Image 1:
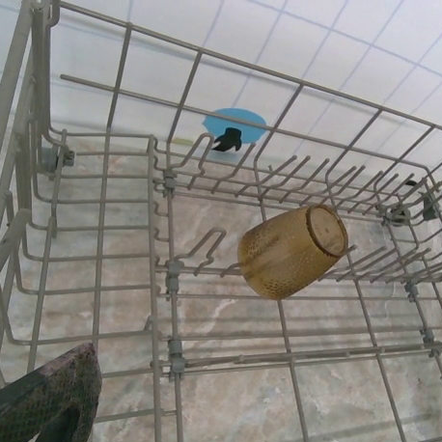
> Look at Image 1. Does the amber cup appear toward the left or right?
Right
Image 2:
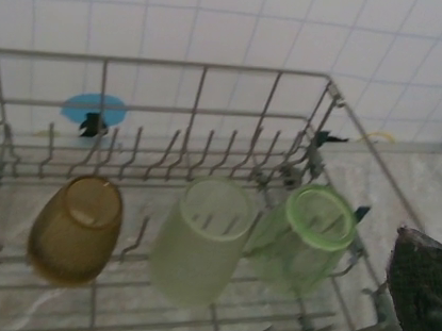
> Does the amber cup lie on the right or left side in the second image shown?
Left
